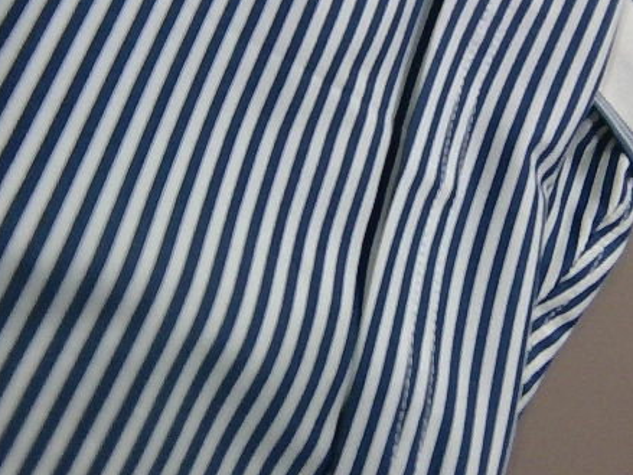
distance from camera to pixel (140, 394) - 150mm
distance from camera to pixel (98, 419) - 147mm
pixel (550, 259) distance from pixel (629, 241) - 36mm
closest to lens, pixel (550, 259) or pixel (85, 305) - Pixel (85, 305)
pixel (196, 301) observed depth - 152mm
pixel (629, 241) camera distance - 221mm
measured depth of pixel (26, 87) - 141mm
